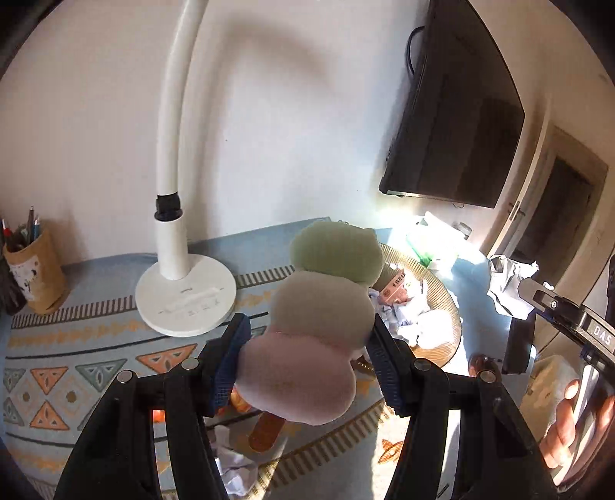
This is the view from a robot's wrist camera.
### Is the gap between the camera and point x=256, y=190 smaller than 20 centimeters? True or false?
False

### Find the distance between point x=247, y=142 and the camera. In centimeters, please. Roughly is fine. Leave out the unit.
33

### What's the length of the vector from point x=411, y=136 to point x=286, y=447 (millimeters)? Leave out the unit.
494

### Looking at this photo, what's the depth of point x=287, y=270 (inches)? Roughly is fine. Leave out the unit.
17

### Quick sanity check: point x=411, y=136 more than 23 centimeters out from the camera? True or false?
True

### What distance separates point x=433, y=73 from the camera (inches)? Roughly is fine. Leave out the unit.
11

